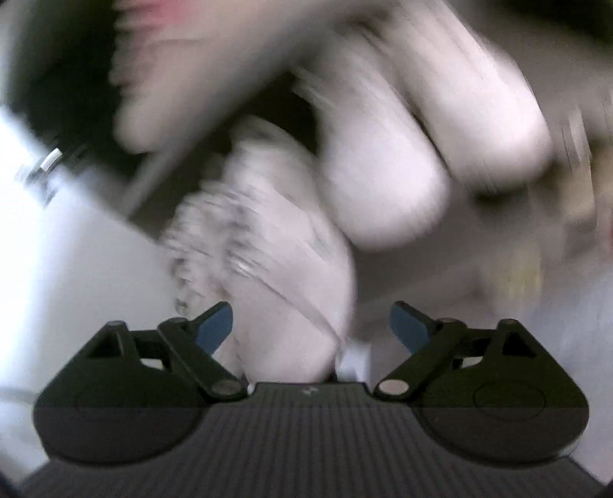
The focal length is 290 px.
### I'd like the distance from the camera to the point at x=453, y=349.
Estimated at 3 in.

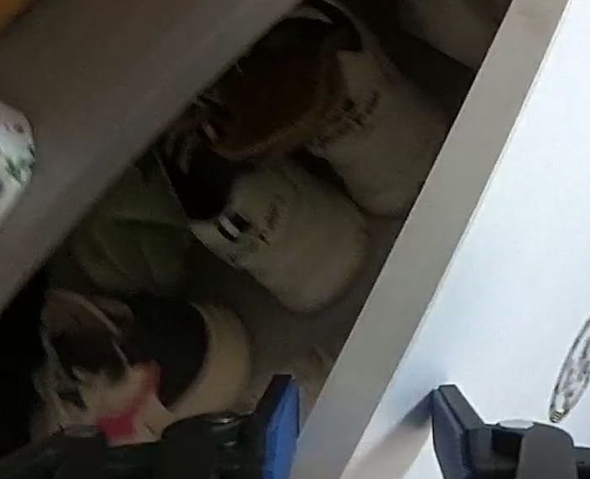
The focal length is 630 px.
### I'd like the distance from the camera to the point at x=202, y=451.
Estimated at 3 in.

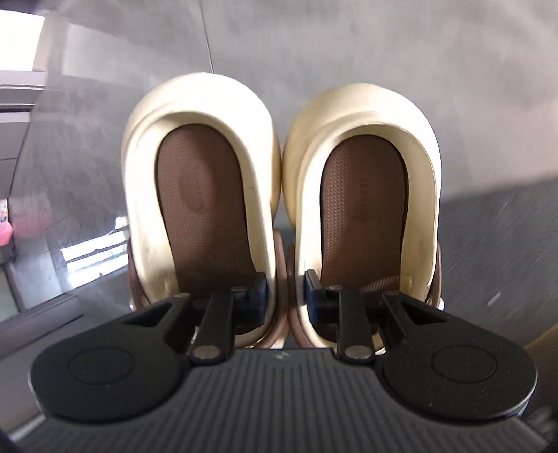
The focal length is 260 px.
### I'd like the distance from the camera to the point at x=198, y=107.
Estimated at 5 in.

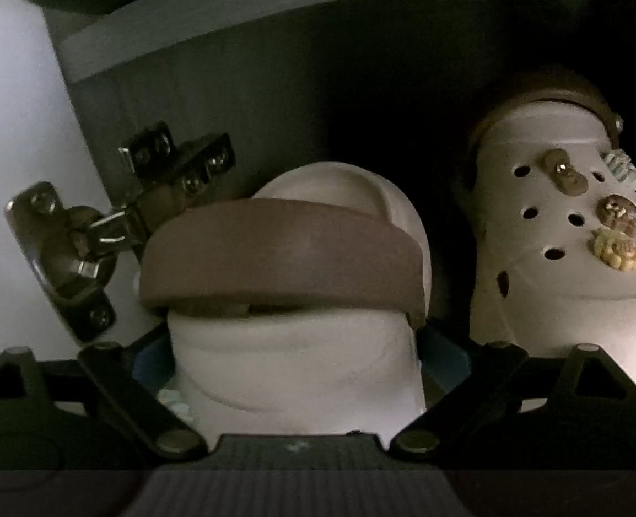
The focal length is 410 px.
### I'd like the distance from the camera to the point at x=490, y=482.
Estimated at 2 in.

